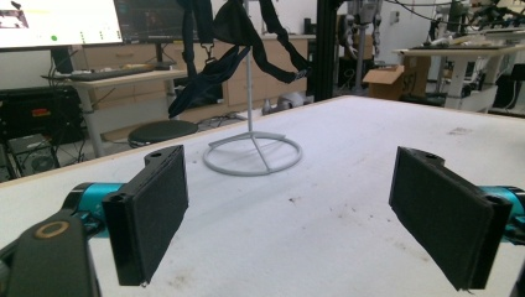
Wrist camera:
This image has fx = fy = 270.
Which object, pixel (119, 60) or pixel (383, 31), has more distance to the camera? Answer in a sentence. Answer: Pixel (383, 31) lies farther out.
need distance pixel (487, 137) to pixel (286, 219)
Measure in meters. Tell me briefly. Answer: approx 0.38 meters
Which is the closer of the two, pixel (442, 64) or pixel (286, 219)? Tell me briefly. Answer: pixel (286, 219)
Give me the direct distance from pixel (442, 64) to pixel (457, 62). Measure in meters. Answer in a sentence. Answer: It's about 2.23 meters.
